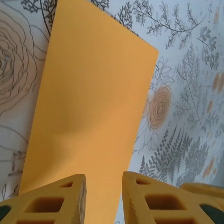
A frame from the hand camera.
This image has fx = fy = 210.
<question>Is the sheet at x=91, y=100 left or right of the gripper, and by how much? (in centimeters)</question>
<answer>left: 0.7 centimetres</answer>
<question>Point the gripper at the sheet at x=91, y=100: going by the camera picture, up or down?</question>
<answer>up</answer>
